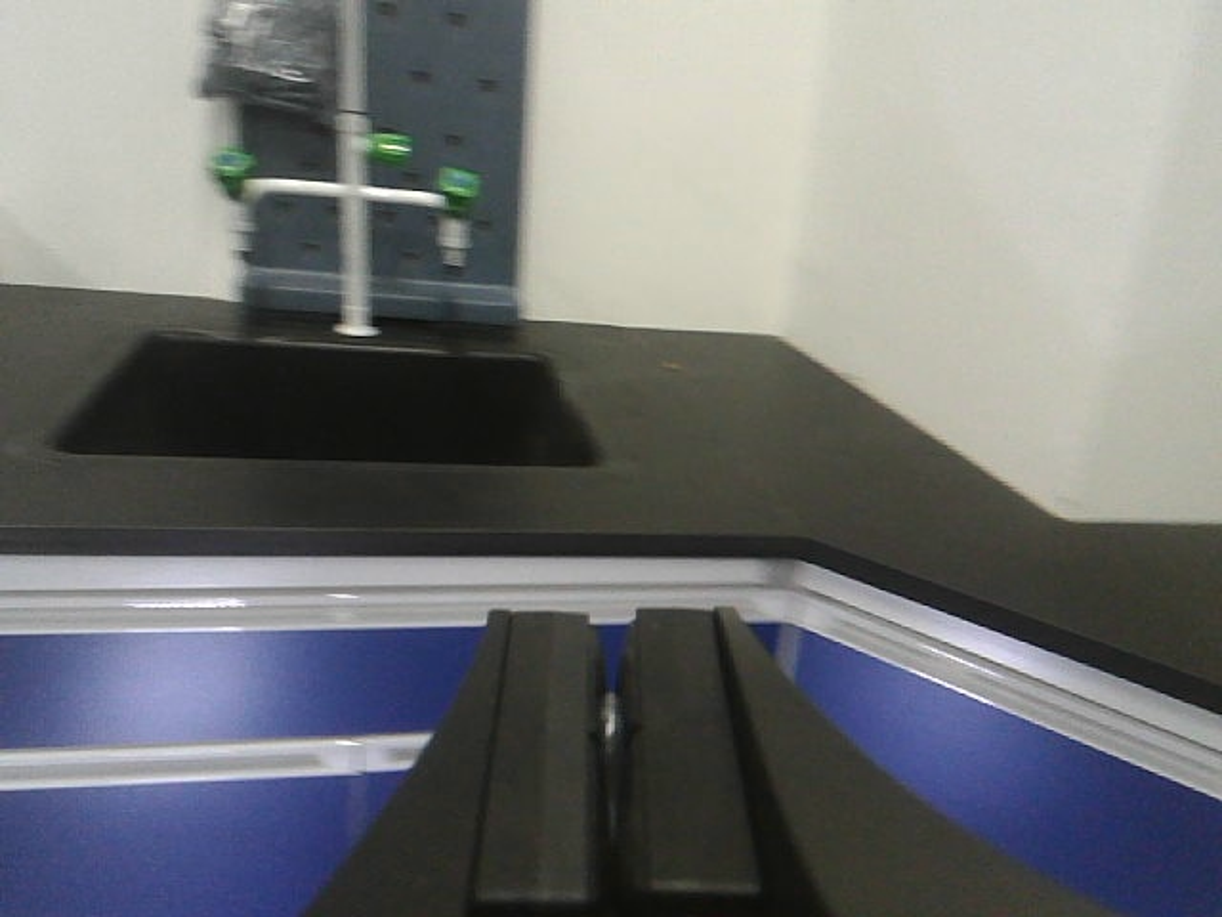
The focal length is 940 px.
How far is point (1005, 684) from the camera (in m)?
0.76
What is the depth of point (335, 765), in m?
0.81
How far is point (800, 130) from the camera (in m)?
1.48
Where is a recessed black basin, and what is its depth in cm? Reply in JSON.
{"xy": [188, 396], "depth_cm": 117.1}
